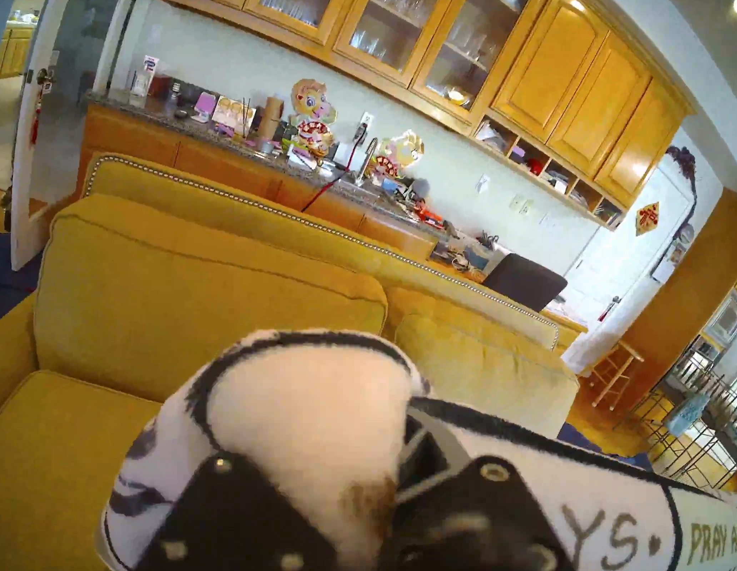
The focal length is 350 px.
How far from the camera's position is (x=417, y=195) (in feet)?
7.003

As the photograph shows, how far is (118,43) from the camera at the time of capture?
155.7 centimetres

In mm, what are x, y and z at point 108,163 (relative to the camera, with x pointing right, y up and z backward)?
(-549, 263, -660)

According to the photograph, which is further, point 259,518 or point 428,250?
point 428,250

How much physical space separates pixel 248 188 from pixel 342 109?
2.823 feet

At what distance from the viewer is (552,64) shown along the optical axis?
1.725 m

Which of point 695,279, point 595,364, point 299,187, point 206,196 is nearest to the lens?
point 206,196

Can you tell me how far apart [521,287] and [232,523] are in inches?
75.13

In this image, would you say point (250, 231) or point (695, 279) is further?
point (695, 279)

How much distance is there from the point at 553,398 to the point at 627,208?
207.7cm

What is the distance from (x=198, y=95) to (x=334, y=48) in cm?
68.5

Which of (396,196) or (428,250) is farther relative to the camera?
(396,196)

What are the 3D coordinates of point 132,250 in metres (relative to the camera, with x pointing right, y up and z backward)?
(-0.399, 0.062, -0.547)

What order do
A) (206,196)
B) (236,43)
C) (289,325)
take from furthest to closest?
(236,43)
(206,196)
(289,325)

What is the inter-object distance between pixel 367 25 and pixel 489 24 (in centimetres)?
63.0

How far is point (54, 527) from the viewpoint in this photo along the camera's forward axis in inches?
11.59

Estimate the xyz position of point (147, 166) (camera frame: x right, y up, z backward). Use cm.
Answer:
(-47.6, 26.2, -69.9)

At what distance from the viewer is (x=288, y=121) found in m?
1.947

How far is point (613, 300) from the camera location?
3079 millimetres

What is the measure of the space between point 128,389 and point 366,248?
0.593m

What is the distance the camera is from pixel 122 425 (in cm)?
45.9

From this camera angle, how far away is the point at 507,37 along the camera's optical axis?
1669 millimetres

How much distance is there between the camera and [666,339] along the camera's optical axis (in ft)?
9.575
